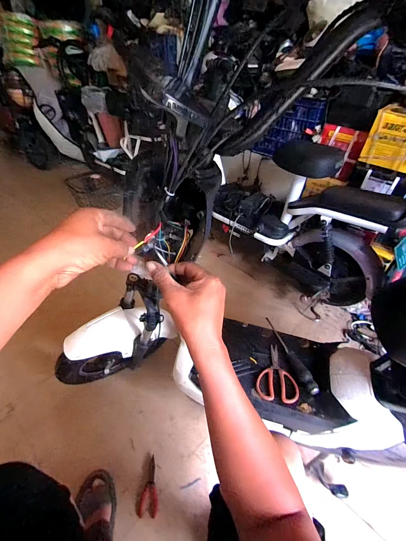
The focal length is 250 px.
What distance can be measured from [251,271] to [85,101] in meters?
1.78

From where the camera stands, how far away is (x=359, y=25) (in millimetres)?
203

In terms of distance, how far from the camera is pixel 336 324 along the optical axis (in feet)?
4.21

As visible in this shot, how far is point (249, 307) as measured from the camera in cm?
138.7

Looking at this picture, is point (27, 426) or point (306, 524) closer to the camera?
point (306, 524)

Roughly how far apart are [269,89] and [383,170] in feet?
2.12

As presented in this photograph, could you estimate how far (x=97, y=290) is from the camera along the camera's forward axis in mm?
1319

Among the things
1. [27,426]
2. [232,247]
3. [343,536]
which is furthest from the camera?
[232,247]

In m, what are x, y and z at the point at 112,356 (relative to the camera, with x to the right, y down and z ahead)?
(-0.313, 0.299, 0.870)

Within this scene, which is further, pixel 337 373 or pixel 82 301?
pixel 82 301

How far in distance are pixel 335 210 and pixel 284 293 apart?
0.48 meters

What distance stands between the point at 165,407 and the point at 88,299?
2.194 feet

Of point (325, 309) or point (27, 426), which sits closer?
point (27, 426)

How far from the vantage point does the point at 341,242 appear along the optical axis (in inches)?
44.29

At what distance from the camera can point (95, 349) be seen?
0.73m

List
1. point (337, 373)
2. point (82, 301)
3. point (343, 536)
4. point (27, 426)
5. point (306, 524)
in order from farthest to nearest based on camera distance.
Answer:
point (82, 301), point (27, 426), point (343, 536), point (337, 373), point (306, 524)

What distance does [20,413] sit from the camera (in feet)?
3.02

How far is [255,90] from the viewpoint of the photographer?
123.6 centimetres

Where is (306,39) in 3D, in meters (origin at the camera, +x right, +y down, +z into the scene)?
(0.456, -1.022, 1.109)

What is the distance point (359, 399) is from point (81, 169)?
2838 millimetres

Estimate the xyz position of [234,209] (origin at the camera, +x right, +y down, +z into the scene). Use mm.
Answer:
(169, -322, 1328)

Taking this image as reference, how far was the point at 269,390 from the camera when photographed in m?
0.64

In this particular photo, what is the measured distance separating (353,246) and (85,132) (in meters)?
2.39
